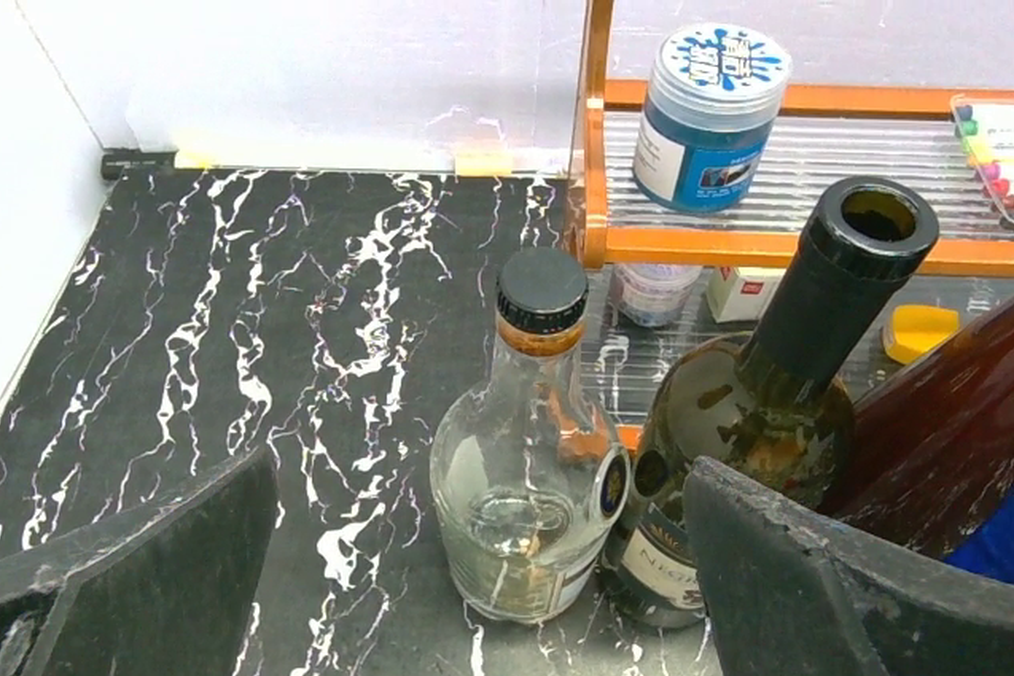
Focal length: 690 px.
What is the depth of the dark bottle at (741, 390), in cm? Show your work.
True span ≈ 6.6 cm
Endpoints: (675, 363), (849, 436)
Span in pixels = √((849 − 675)² + (436 − 363)²) = 189 px
Distance = focal length × true span / span in pixels = 690 × 6.6 / 189 = 24.1 cm
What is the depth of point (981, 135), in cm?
37.7
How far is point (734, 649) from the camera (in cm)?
12.0
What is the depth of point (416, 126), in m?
0.60
